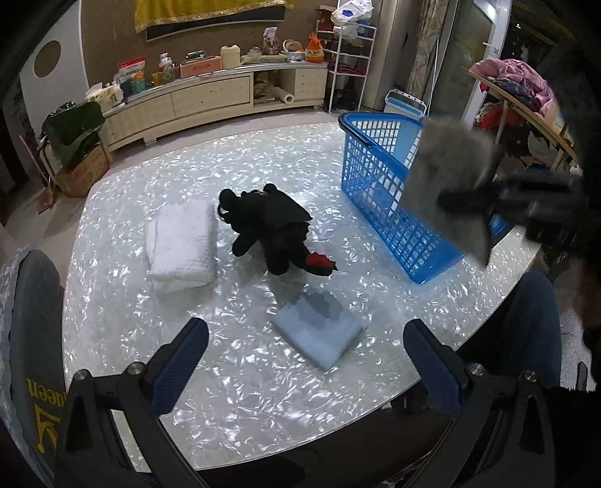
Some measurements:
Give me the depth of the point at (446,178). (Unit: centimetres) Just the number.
11.3
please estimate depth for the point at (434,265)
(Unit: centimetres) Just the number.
24.4
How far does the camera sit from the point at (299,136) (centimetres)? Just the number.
49.5
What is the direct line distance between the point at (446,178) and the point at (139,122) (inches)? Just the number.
67.1
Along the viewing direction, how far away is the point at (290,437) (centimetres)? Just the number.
17.7
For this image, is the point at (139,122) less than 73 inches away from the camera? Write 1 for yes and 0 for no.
1
